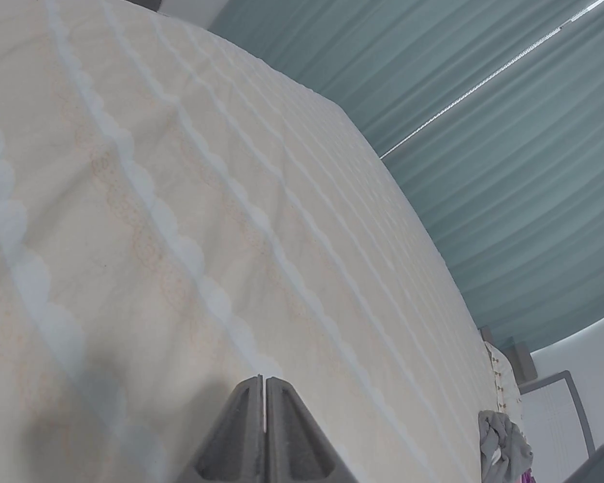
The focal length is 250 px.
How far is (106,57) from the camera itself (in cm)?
15.7

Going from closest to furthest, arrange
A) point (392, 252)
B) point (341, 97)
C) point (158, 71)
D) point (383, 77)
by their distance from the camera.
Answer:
point (158, 71) < point (392, 252) < point (383, 77) < point (341, 97)

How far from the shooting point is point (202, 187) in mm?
172

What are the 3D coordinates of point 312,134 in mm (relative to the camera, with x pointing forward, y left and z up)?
(477, -24, 212)

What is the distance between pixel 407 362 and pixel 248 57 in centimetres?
64.5

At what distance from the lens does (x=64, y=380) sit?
6.0cm

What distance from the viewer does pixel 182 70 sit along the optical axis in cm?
24.3

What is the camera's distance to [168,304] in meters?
0.111

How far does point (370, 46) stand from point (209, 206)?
1724 millimetres

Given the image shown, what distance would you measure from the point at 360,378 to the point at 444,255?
5.133ft

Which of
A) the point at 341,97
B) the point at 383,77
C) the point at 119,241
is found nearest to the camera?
the point at 119,241

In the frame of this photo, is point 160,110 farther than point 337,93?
No

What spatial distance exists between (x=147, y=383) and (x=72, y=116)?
0.167 metres

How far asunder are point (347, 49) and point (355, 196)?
1.475 metres

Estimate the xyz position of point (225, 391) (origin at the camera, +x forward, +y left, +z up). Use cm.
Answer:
(11.2, 3.7, -7.7)

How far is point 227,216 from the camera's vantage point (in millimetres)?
176

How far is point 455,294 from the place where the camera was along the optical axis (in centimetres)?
96.8

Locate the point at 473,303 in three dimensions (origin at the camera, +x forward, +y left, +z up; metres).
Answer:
(1.525, -1.180, -0.398)

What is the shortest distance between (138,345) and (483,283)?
1.874 m

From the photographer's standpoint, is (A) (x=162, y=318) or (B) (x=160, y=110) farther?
(B) (x=160, y=110)

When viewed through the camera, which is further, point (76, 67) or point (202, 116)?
point (202, 116)

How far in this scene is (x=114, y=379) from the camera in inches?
2.97

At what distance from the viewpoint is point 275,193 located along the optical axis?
24.6 centimetres
